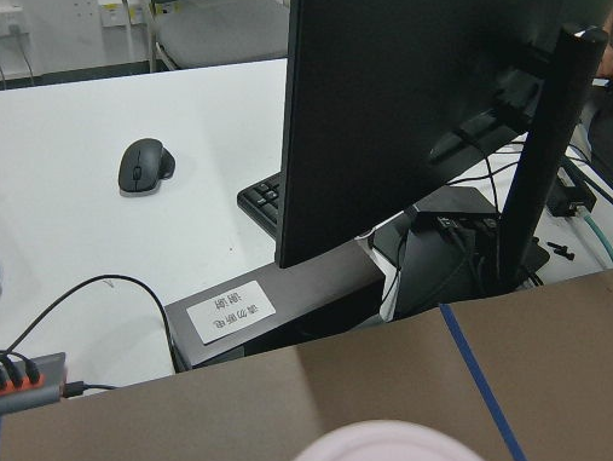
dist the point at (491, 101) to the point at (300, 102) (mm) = 268
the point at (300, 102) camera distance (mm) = 390
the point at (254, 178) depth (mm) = 831
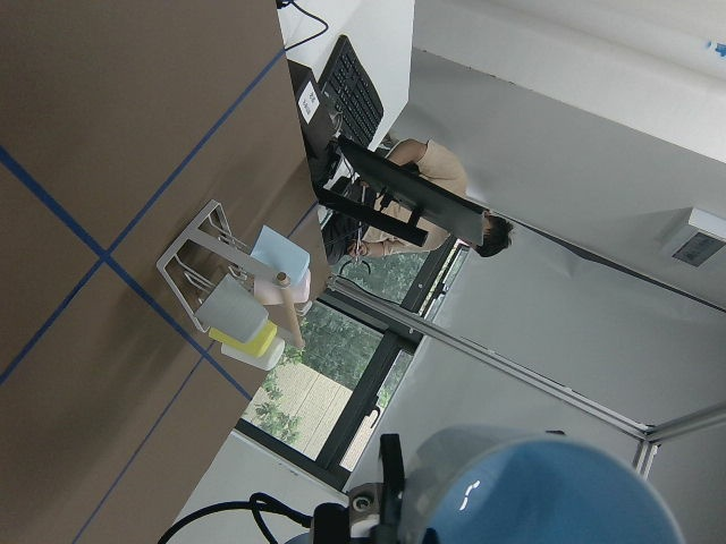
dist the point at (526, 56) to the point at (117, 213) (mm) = 2103
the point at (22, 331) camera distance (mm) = 564
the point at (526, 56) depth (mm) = 2259
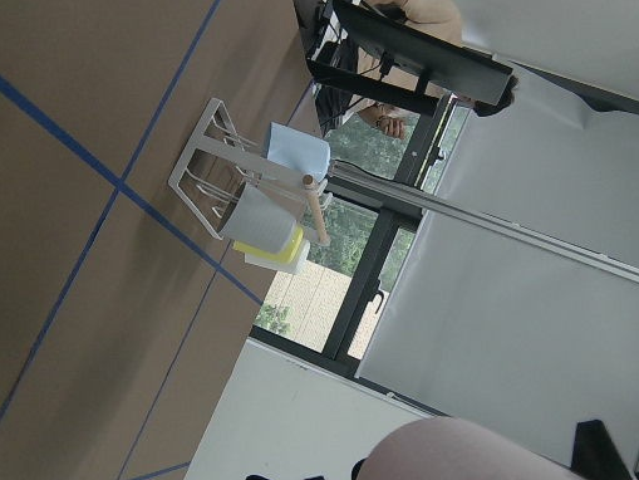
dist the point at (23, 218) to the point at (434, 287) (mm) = 2305
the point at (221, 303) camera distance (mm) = 1108
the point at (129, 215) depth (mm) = 680
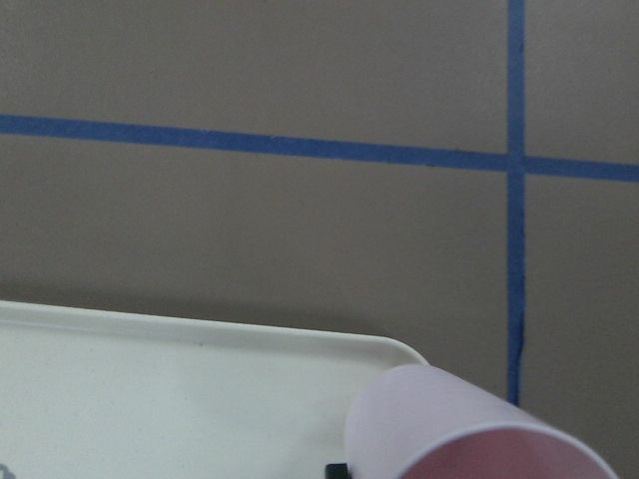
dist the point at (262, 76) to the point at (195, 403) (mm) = 168
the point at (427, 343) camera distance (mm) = 233
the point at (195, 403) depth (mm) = 217
